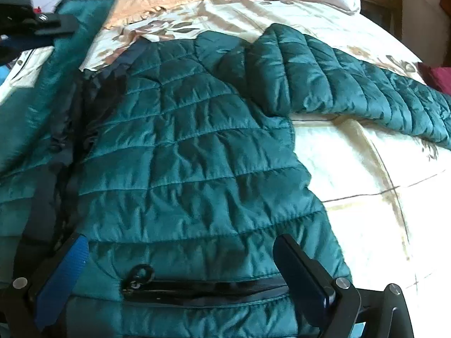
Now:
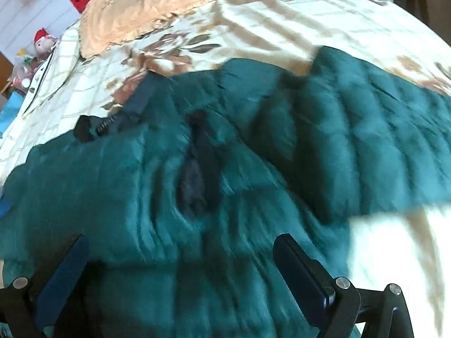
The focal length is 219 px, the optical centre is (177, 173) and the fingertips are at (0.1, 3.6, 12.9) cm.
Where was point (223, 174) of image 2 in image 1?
[194, 89]
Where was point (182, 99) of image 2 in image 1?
[166, 53]
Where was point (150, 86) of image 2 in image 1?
[140, 47]
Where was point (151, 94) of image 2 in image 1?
[140, 51]
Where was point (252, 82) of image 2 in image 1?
[220, 43]
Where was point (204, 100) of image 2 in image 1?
[183, 54]
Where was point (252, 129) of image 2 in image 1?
[216, 66]
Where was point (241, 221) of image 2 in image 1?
[207, 116]
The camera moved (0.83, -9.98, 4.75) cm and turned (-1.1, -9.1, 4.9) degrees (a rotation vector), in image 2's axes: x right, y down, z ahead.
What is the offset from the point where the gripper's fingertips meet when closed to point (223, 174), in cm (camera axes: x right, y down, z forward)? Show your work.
Match in image 1: (194, 89)
Lens distortion: small
Corrected for the turn = (194, 89) rotated by (1.1, 9.1, -4.9) degrees = (222, 79)
Parallax in y = 79 - 174 = -95 px
Pixels from centre = 79 - 173 = -94 px
Depth = (focal length × move down - pixels from centre × move ahead) / parallax = (219 × (-9.98) - (-94) × 4.75) / (-95) = (-2185.62 - (-446.5)) / (-95) = -1739.12 / (-95) = 18.3 cm
Right of the camera = (x - centre x) × depth / focal length = (223 - 177) × 18.3 / 219 = 3.8 cm
Down from the camera = (y - centre y) × depth / focal length = (174 - 173) × 18.3 / 219 = 0.1 cm
Offset = (right, down, depth) - fingertips = (3.8, 0.1, 18.3) - (0.1, 3.6, 12.9) = (3.7, -3.5, 5.4) cm
Between the fingers? no
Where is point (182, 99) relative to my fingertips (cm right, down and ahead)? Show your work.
Match in image 1: (166, 53)
Lens distortion: too large to triangulate
Depth ≈ 24.1 cm
Right of the camera ≈ 0.6 cm
Down from the camera ≈ -8.5 cm
Offset = (right, down, depth) - fingertips = (0.6, -8.5, 24.1) - (0.1, 3.6, 12.9) = (0.5, -12.1, 11.2) cm
Between the fingers? no
